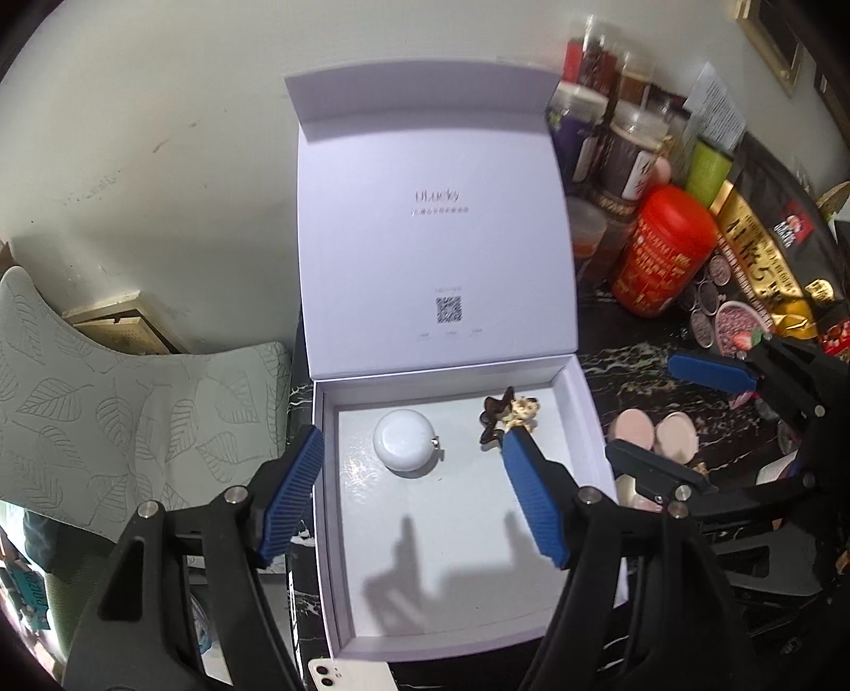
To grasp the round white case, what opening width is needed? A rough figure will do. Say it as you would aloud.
five centimetres
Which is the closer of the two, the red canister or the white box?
the white box
